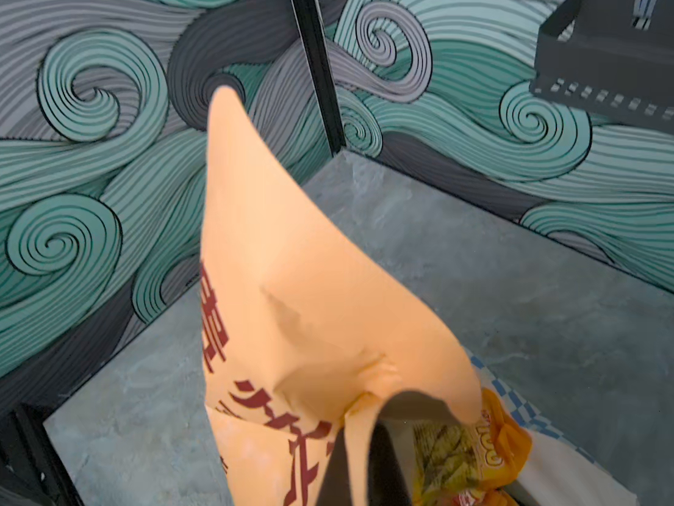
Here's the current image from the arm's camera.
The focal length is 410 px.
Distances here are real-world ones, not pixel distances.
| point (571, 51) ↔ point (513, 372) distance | 0.398 metres. |
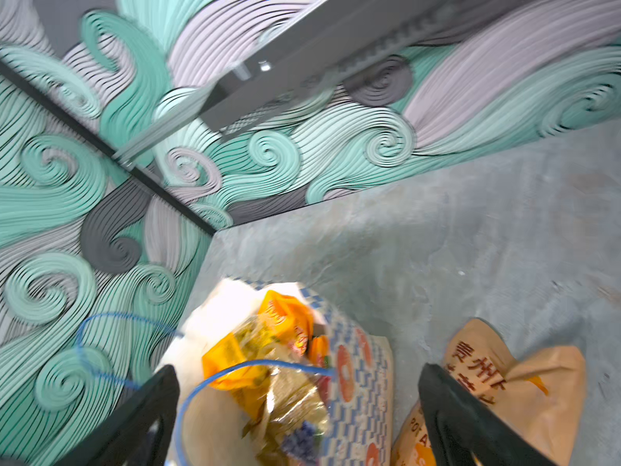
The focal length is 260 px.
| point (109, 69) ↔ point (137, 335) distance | 0.672 metres. |
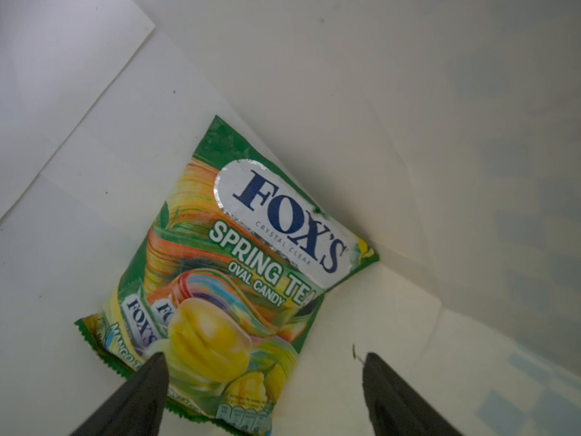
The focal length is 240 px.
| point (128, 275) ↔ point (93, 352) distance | 0.058 metres. |
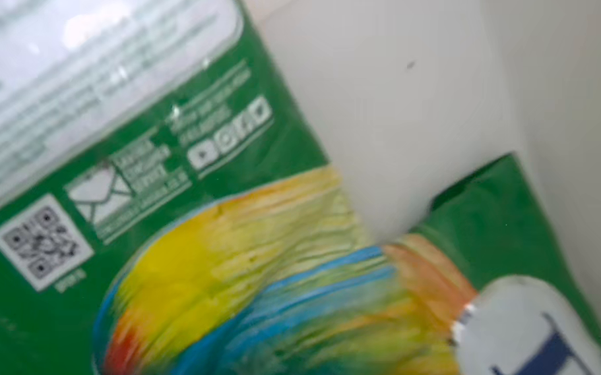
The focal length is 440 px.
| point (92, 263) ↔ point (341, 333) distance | 0.050 metres. |
